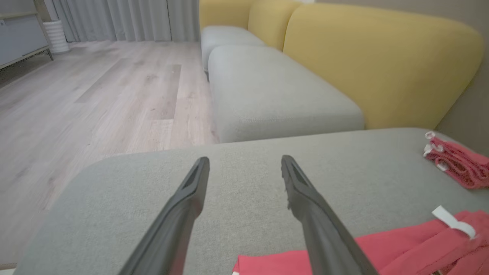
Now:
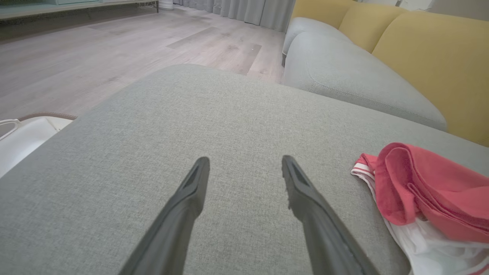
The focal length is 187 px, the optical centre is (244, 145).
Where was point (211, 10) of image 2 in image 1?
[114, 39]
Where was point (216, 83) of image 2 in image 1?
[135, 196]
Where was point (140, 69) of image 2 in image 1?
[52, 146]
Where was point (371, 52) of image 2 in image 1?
[282, 50]
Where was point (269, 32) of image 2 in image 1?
[185, 45]
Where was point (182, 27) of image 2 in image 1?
[87, 70]
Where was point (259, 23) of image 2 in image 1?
[171, 38]
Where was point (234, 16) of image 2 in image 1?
[143, 38]
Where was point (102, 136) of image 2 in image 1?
out of view
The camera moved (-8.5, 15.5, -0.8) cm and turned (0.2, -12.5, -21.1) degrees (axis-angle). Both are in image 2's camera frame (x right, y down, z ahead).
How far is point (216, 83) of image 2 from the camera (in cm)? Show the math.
In image 1: (135, 196)
Lens distortion: small
Without the rotation = (135, 196) rotated by (-0.2, 12.5, 21.1) degrees = (174, 160)
Parallax in y = 160 - 83 = 77 px
Pixels from centre = 160 - 145 = 15 px
Depth = (focal length × move down - pixels from centre × move ahead) / parallax = (187 × 15.5 - 15 × (-0.8)) / 77 = (2898.5 - (-12)) / 77 = 2910.5 / 77 = 37.8 cm
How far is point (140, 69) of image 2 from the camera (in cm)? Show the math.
In image 1: (52, 146)
Lens distortion: too large to triangulate
Depth by eye ≈ 115.6 cm
